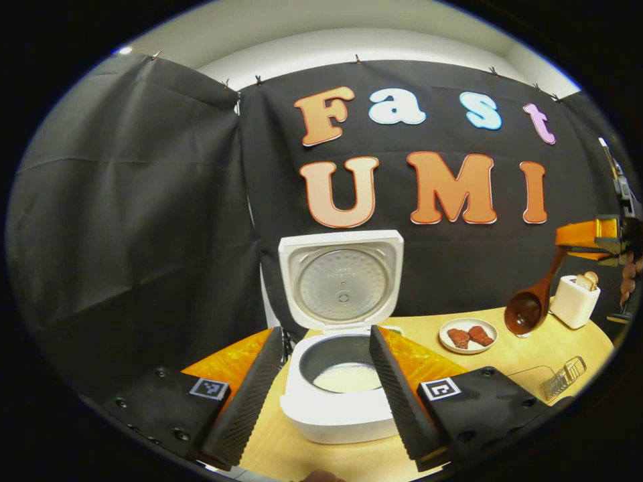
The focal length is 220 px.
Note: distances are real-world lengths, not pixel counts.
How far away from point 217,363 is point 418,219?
793mm

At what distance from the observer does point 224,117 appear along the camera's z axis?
0.874 meters

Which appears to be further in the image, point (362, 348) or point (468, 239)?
point (468, 239)

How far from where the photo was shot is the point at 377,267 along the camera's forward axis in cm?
40.1

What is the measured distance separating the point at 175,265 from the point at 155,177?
33.7cm

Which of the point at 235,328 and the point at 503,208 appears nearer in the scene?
the point at 503,208

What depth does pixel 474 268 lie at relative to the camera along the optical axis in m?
0.687

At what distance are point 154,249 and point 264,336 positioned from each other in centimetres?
58.6

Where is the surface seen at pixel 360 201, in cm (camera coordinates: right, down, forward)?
(15.2, -17.6, 82.3)

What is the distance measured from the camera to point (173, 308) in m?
0.533

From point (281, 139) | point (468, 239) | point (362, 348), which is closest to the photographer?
point (362, 348)

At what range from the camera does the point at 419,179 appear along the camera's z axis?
711 millimetres

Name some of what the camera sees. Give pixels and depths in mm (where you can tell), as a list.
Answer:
- spoon (529, 304)
- small round white plate (467, 335): 487 mm
- cooker (335, 402)
- toaster (574, 301)
- wire rack (566, 372)

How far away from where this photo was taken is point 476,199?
64.4 cm

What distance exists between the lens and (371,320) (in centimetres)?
44.0

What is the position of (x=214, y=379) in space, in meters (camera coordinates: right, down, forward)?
(-0.053, 0.077, 0.074)

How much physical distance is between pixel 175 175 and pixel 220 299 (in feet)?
1.842

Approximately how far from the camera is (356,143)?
790mm
